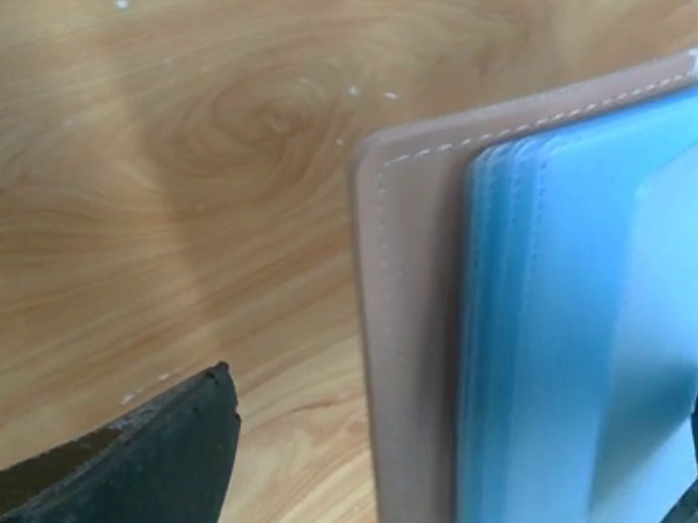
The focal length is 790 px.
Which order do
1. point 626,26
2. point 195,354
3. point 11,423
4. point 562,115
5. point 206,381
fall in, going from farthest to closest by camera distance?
point 626,26 → point 195,354 → point 11,423 → point 206,381 → point 562,115

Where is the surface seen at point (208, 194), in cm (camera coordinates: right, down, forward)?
(-3.4, -1.7, 20.7)

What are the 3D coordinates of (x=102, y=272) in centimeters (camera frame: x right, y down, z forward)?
(-5.5, 0.3, 19.1)

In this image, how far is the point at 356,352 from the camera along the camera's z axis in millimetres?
236

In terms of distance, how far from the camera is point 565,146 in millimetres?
99

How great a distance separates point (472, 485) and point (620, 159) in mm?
58

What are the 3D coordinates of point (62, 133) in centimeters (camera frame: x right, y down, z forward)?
(-6.2, -2.8, 18.6)

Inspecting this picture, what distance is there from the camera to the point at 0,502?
8.9 cm

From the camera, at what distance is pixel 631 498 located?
13.9 centimetres

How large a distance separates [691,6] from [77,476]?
35.4cm

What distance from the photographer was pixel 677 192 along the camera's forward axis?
111 mm

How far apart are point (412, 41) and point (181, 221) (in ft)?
0.315

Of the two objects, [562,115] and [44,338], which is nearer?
[562,115]

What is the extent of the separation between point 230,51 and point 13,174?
62 mm

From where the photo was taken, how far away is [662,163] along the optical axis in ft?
0.350

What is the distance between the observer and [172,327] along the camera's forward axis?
20.1cm

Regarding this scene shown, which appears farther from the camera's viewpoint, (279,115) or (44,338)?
(279,115)

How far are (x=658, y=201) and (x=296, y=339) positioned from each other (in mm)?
132

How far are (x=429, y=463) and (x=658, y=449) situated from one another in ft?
0.151

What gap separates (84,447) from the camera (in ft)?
0.352

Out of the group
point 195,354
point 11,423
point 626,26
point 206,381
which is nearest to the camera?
point 206,381

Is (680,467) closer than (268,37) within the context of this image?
Yes

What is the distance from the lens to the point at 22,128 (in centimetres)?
18.2
